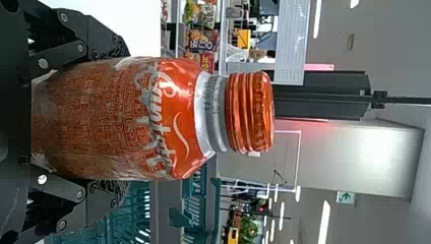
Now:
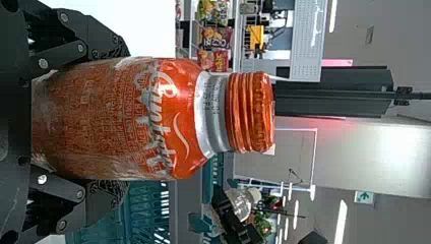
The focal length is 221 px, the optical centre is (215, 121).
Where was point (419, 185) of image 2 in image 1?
[395, 184]
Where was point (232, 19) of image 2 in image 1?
[218, 23]
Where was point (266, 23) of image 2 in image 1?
[254, 28]
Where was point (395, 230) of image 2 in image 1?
[374, 228]
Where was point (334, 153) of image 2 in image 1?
[317, 154]
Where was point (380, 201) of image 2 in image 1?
[360, 201]
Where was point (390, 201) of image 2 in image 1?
[370, 201]
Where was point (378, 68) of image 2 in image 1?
[357, 73]
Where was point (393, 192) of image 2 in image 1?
[372, 192]
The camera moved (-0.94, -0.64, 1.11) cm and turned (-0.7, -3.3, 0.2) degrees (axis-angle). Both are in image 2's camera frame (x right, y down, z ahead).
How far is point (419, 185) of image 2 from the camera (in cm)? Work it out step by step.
Same point in image 1: (395, 184)
Lens distortion: small
Without the rotation = (395, 184) rotated by (0.7, 3.3, -0.2) degrees = (417, 184)
Disparity in x = 417 − 419 = -2 px, too small to triangulate
Depth ≈ 202.0 cm
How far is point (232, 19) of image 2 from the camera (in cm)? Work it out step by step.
Same point in image 1: (218, 23)
Lens distortion: small
Without the rotation = (218, 23) rotated by (0.7, 3.3, -0.2) degrees = (230, 19)
Disparity in x = 230 − 232 = -2 px, too small to triangulate
Depth ≈ 150.0 cm
